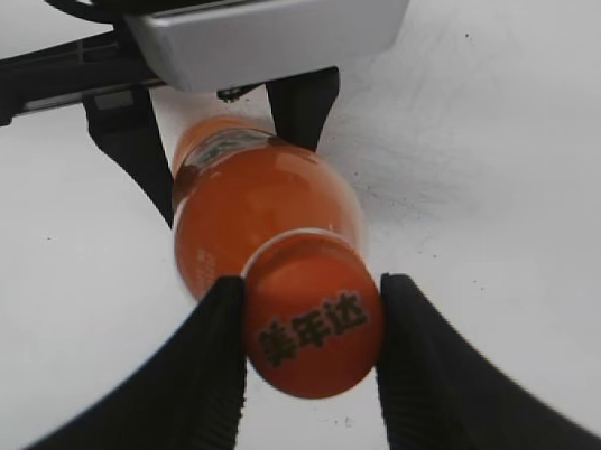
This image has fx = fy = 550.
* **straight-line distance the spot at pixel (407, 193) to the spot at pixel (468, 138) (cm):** 5.6
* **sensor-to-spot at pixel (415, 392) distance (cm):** 8.7
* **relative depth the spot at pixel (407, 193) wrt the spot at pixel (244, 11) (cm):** 23.9
